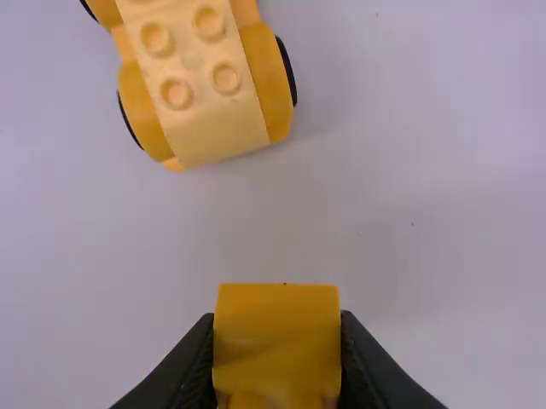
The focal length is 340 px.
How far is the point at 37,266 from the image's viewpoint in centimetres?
15.1

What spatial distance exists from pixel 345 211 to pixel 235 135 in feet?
0.229

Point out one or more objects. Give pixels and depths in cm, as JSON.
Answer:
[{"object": "yellow block", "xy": [277, 311], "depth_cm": 8.6}]

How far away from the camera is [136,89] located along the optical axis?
4.11 inches

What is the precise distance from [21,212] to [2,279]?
34 mm

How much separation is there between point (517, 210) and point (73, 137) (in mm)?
207

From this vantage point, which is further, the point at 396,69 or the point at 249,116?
the point at 396,69

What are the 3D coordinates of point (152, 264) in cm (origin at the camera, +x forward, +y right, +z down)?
(15.5, -5.6, 2.6)

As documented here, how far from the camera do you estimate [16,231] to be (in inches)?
5.79

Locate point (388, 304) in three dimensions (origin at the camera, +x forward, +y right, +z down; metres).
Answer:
(0.169, 0.058, 0.049)

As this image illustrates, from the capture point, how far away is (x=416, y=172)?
154 millimetres

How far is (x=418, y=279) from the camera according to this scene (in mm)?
167

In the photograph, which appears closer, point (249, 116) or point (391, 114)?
point (249, 116)

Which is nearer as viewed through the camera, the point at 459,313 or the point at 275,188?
the point at 275,188

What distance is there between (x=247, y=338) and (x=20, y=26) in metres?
0.145

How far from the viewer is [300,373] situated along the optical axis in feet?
0.267

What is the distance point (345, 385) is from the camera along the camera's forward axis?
0.274 ft

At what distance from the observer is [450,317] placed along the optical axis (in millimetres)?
174
